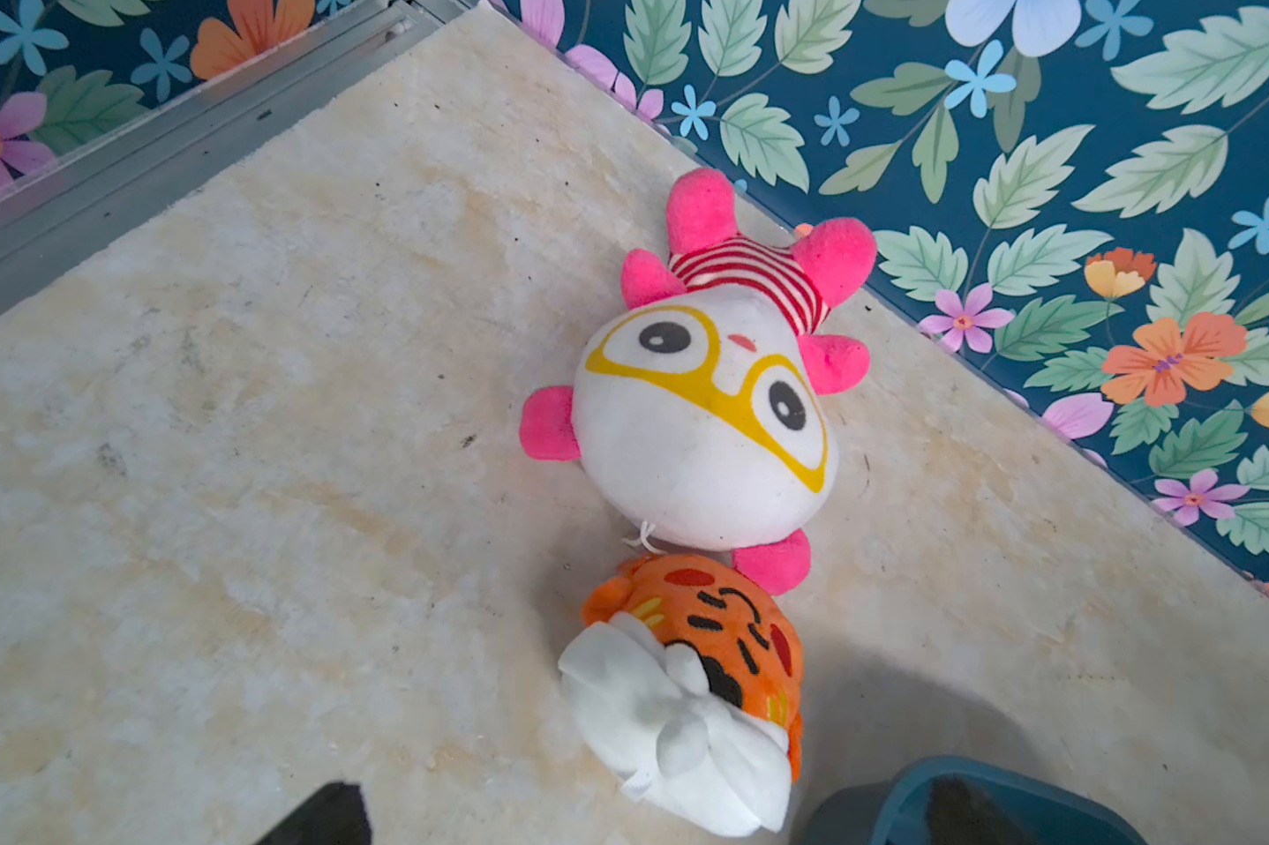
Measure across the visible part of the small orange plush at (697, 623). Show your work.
Actual size ≈ 8.7 cm
Endpoints: (622, 567), (800, 702)
Size in pixels = √((800 - 622)² + (702 - 567)²) = 223 px
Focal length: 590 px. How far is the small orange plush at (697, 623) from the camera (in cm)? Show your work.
Depth = focal length · actual size / size in pixels = 590 · 8.7 / 223 = 23.0 cm
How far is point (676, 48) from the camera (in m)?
0.409
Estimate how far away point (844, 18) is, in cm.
36.3
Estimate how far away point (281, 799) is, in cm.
19.9
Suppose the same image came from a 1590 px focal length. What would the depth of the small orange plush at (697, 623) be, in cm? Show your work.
Depth = focal length · actual size / size in pixels = 1590 · 8.7 / 223 = 62.0 cm
